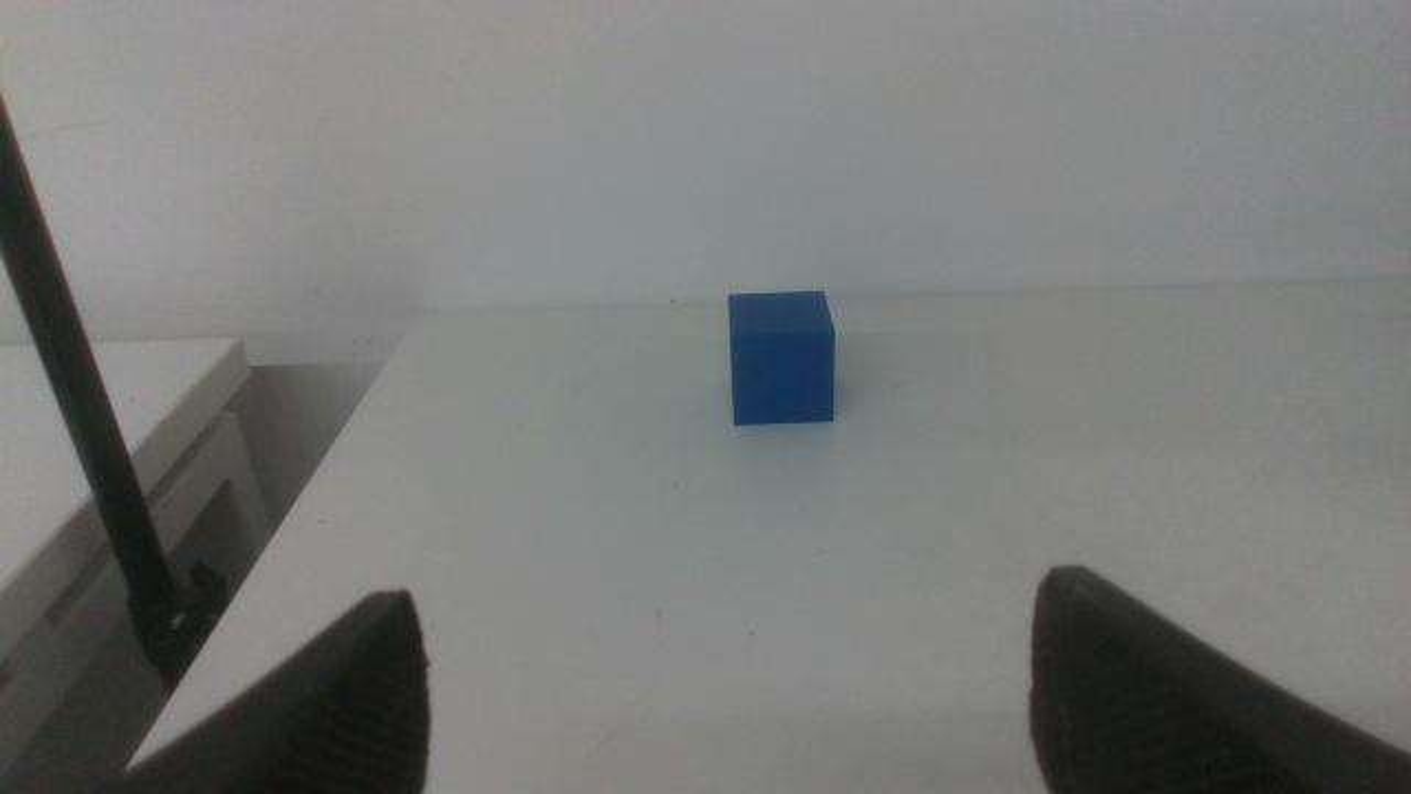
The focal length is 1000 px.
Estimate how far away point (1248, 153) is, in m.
0.581
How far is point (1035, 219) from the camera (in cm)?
60.8
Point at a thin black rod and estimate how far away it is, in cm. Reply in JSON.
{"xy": [27, 243], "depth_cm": 41.7}
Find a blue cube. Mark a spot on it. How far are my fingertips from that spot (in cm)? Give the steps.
Where the fingertips would meet: at (748, 642), depth ≈ 11.9 cm
Blue cube: at (781, 320), depth ≈ 49.3 cm
Ahead = object depth − fingertip depth = 49.3 − 11.9 = 37.4 cm
Right of the fingertips ≈ 2.8 cm
Down from the fingertips ≈ -6.9 cm
Straight-line distance = √(ahead² + right² + down²) = √(37.4² + 2.8² + (-6.9)²) = 38.1 cm
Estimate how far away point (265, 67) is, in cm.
58.9
